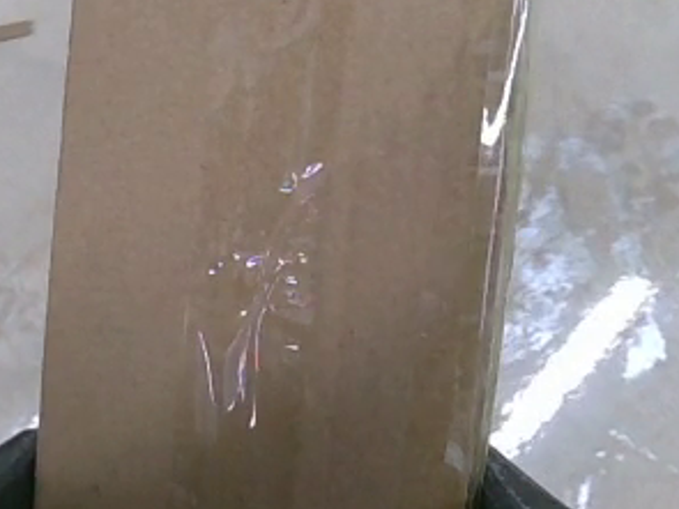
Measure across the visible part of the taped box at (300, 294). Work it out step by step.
True size ≈ 6.0 cm
Edge pixels: (53, 276), (501, 309)
Size in pixels = sqrt((501 - 53)^2 + (309 - 276)^2) = 449 px
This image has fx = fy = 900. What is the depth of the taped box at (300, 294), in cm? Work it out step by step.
Distance = focal length * true size / size in pixels = 900 * 6.0 / 449 = 12.0 cm
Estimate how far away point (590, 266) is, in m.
0.363
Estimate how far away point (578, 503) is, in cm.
35.5
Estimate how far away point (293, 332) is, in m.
0.118
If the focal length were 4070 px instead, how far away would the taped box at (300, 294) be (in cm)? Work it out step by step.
Distance = focal length * true size / size in pixels = 4070 * 6.0 / 449 = 54.4 cm
